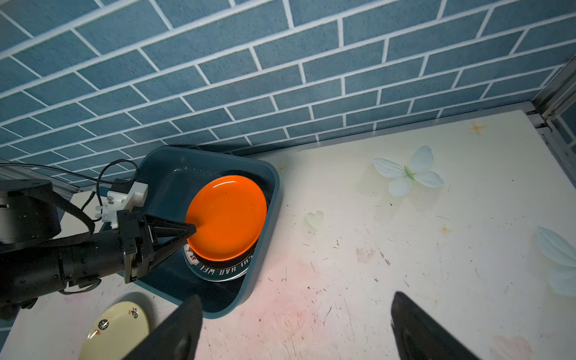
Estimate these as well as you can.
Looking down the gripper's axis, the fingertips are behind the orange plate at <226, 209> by 0.27 m.
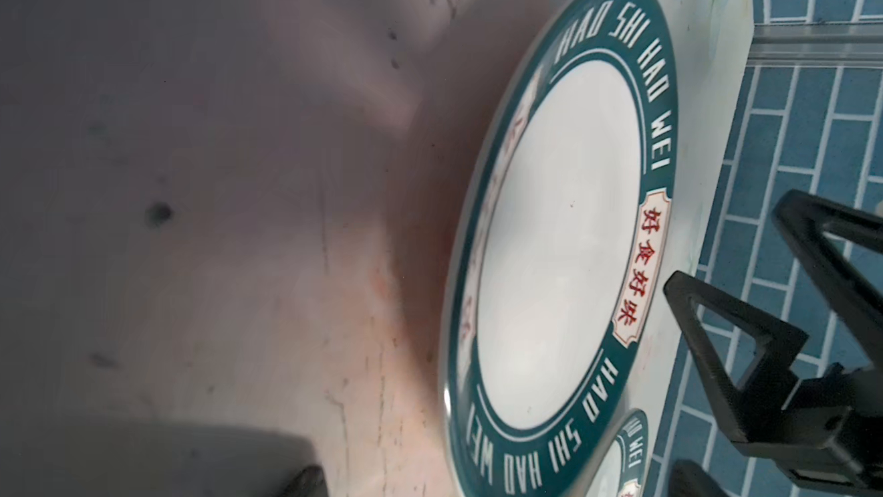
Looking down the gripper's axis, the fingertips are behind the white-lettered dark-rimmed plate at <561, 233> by 0.08 m.
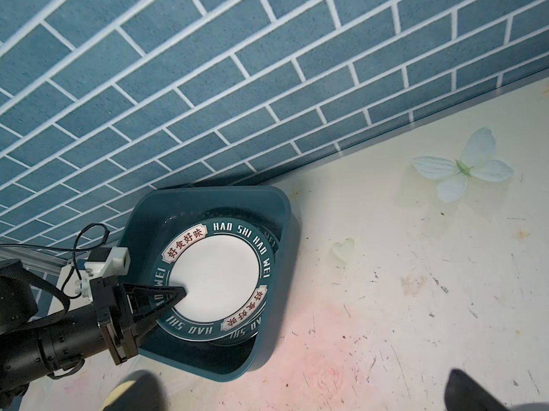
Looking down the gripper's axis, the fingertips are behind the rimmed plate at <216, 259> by 0.31 m.
